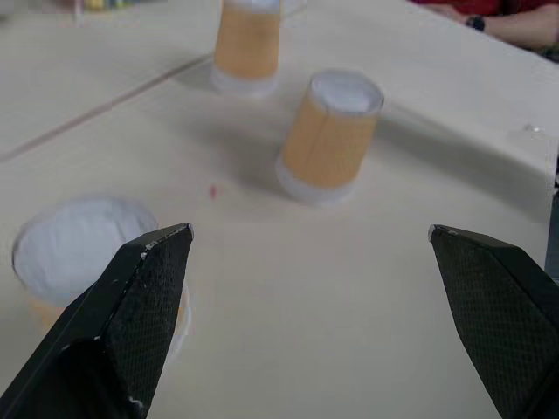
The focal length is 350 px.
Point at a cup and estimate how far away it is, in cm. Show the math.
Position in the image: (319, 161)
Opposite edges: (303, 201), (358, 73)
Size in pixels = √((358 − 303)² + (201 − 73)²) = 139 px
Actual size ≈ 10.6 cm
Depth = focal length × actual size / size in pixels = 350 × 10.6 / 139 = 26.7 cm
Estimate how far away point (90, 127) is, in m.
0.294
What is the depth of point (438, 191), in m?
0.318
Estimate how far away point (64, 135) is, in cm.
28.3
